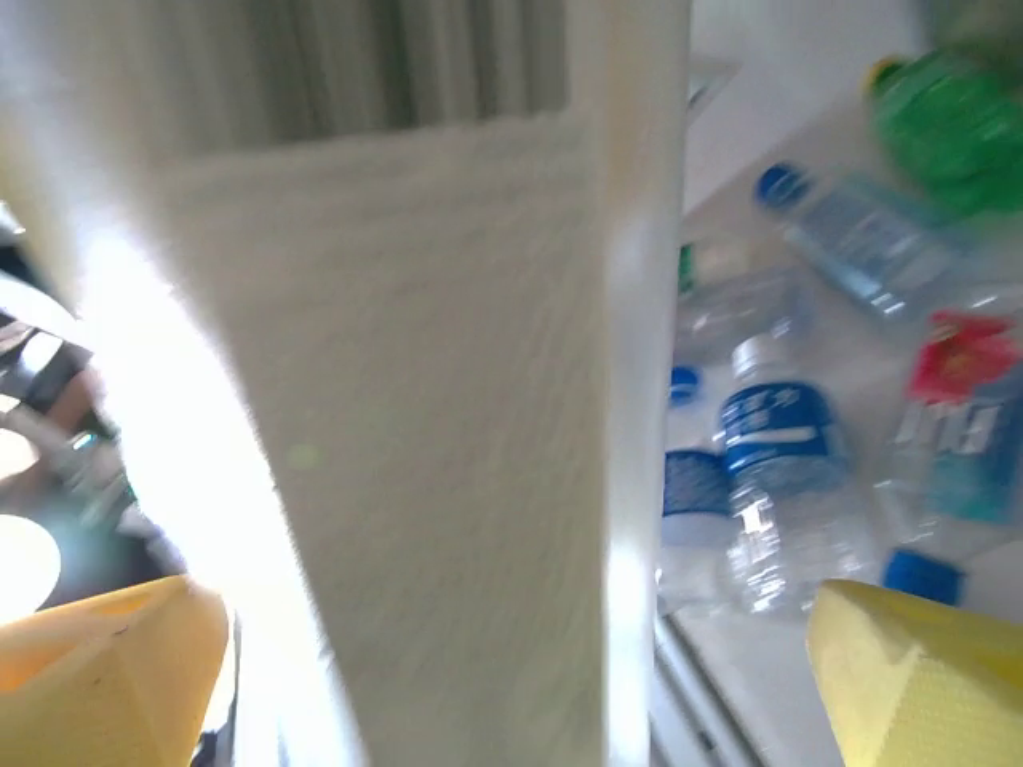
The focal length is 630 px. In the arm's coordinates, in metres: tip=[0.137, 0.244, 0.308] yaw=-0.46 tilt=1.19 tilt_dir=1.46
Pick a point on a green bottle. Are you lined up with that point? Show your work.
Green bottle: at (947, 112)
Where the gripper would land if lowered straight down: (948, 743)
Offset right in the picture ≈ 0.112 m
Offset up in the picture ≈ 0.291 m
Picture right, in the arm's axes = (cos(yaw), sin(yaw)) = (cos(-0.46), sin(-0.46)) = (0.896, -0.444)
Picture up, in the arm's axes = (-sin(yaw), cos(yaw)) = (0.444, 0.896)
Move = offset right · picture right + offset up · picture up = 0.112 · (0.896, -0.444) + 0.291 · (0.444, 0.896) = (0.230, 0.211) m
New position = tip + move = (0.137, 0.244) + (0.230, 0.211) = (0.367, 0.455) m
Length of the move = √(0.230² + 0.211²) = 0.312 m
Lined up (within 0.02 m)? 0.312 ≥ 0.02, so no
